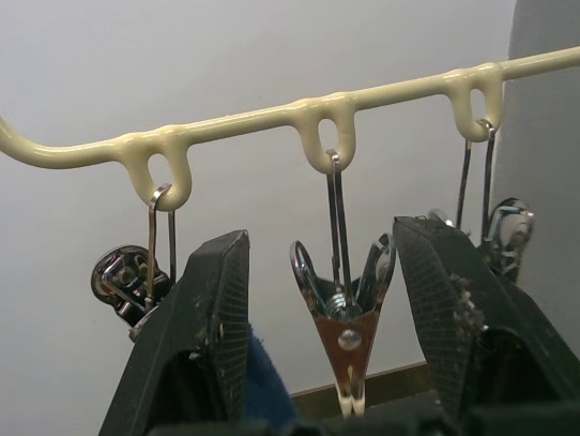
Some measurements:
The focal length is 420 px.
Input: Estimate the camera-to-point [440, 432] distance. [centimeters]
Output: 5.4 cm
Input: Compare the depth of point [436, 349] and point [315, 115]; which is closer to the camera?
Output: Point [436, 349]
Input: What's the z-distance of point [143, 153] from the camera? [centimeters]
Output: 11.6 cm
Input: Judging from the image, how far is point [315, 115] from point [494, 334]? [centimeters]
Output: 8.2 cm
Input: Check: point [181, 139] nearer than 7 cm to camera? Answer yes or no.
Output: No
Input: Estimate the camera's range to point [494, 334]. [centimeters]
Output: 6.4 cm
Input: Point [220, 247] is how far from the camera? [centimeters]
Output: 8.8 cm
